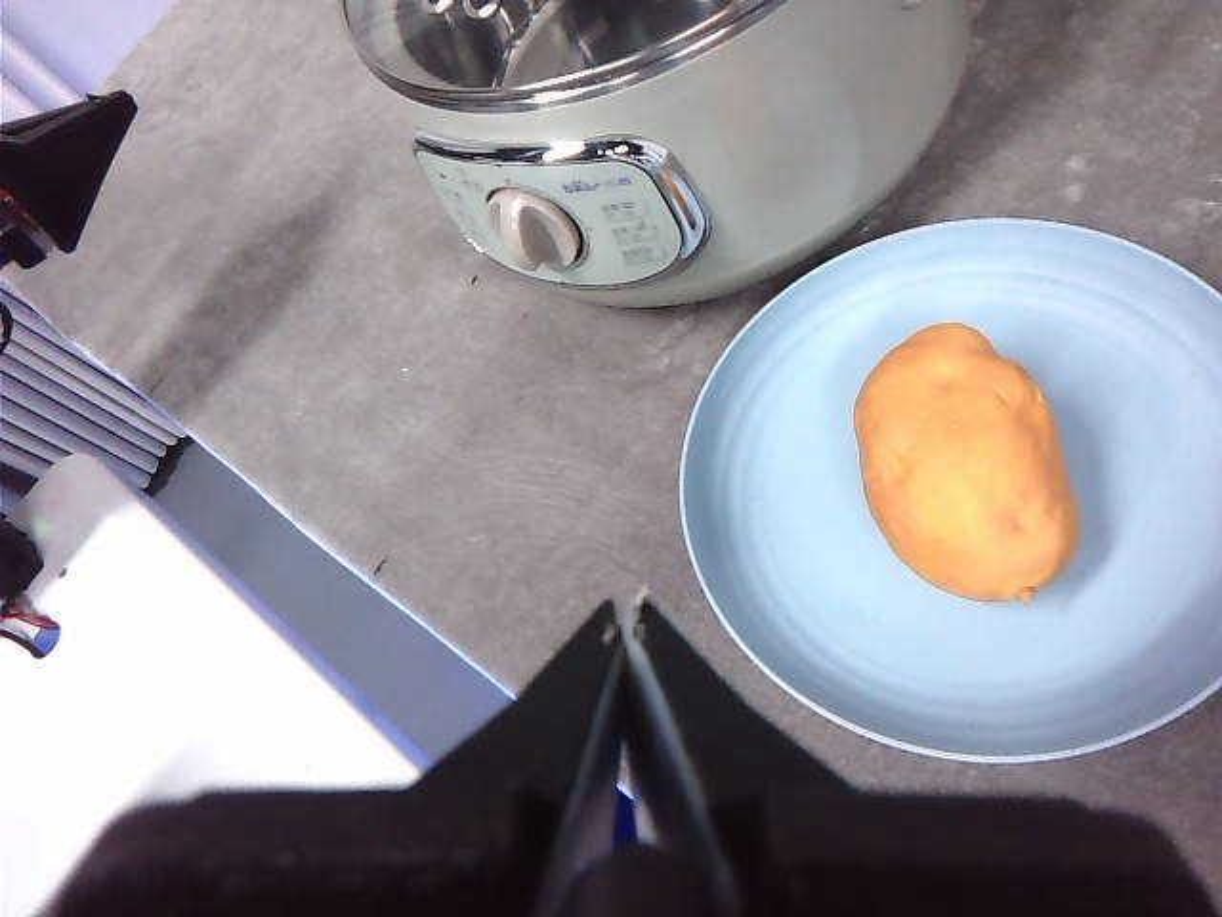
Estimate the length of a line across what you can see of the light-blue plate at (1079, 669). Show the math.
Actual size ≈ 19.7 cm
Edge pixels: (950, 224), (950, 757)
Apparent size = 757 − 224 = 533 px
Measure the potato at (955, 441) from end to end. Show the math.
Actual size ≈ 9.0 cm
Edge pixels: (928, 329), (995, 599)
Apparent size = √((995 − 928)² + (599 − 329)²) = 278 px
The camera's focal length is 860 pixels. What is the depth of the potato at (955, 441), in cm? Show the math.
Distance = focal length × actual size ÷ apparent size = 860 × 9.0 ÷ 278 = 27.8 cm
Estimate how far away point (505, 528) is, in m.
0.381
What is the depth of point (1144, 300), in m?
0.309
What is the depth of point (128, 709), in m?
0.411
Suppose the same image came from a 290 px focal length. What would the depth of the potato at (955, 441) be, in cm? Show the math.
Distance = focal length × actual size ÷ apparent size = 290 × 9.0 ÷ 278 = 9.4 cm
